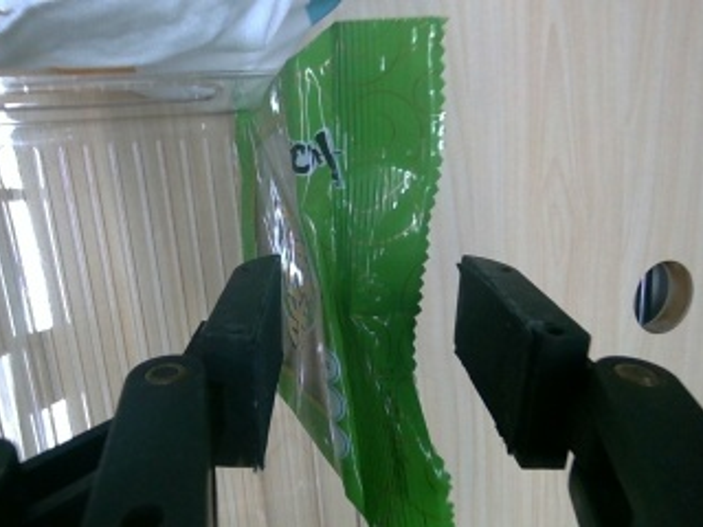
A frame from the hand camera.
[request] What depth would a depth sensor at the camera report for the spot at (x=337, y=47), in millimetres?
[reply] The camera's distance to the spot at (x=337, y=47) comes out to 75 millimetres.
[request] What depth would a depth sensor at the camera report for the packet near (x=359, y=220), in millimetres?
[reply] The camera's distance to the packet near (x=359, y=220) comes out to 81 millimetres.
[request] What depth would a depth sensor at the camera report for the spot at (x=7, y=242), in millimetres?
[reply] The camera's distance to the spot at (x=7, y=242) comes out to 203 millimetres.
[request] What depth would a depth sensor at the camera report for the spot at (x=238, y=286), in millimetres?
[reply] The camera's distance to the spot at (x=238, y=286) comes out to 87 millimetres.
